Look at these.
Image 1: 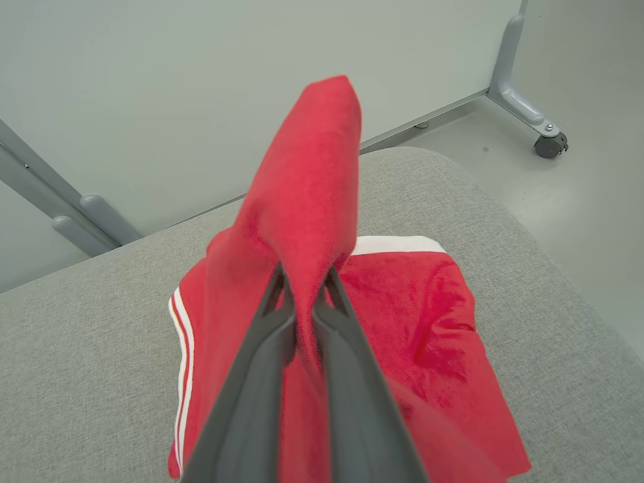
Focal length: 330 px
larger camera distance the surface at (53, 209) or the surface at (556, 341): The surface at (53, 209).
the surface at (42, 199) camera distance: 51.2 cm.
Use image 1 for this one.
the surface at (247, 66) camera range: 49.9 cm.
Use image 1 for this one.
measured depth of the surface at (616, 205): 73.6 cm.
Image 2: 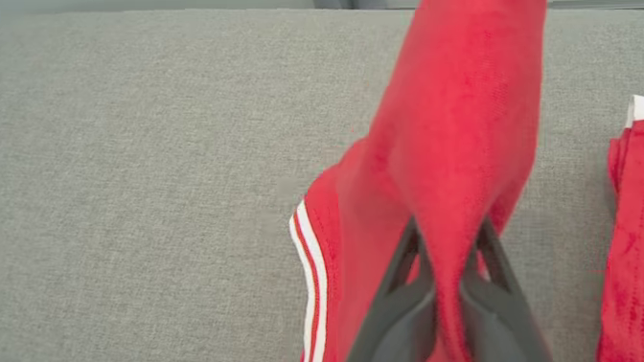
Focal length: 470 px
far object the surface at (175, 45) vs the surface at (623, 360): The surface at (175, 45).
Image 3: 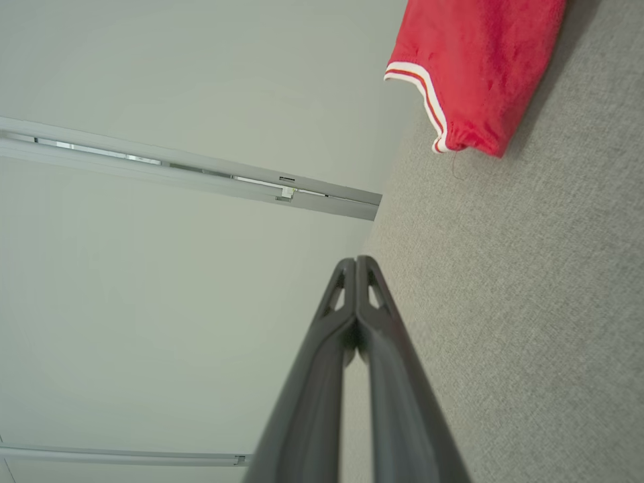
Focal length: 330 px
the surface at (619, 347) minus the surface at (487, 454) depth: -5.5 cm.
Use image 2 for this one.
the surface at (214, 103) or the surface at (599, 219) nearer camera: The surface at (599, 219).
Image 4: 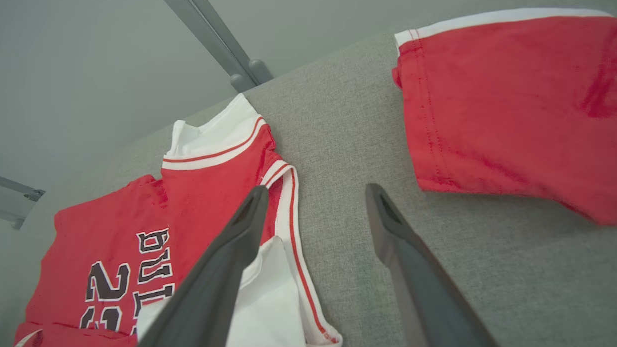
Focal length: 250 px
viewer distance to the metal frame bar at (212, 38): 54.9 cm.
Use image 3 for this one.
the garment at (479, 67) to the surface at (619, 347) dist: 14.2 cm.
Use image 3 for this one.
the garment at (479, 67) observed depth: 16.2 cm.
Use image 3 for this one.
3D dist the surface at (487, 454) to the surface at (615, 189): 15.0 cm.
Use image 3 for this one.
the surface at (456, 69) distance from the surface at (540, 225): 9.7 cm.
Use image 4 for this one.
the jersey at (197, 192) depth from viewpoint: 26.2 cm.
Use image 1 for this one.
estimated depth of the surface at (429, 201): 30.5 cm.
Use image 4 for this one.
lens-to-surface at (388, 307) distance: 15.9 cm.
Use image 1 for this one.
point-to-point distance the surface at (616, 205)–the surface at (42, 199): 111.8 cm.
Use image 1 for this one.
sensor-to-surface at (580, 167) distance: 79.8 cm.
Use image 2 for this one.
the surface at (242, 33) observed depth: 38.5 cm.
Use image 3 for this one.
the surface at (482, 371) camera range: 18.4 cm.
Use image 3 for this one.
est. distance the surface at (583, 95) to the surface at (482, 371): 15.2 cm.
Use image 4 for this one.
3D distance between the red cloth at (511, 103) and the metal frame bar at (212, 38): 59.2 cm.
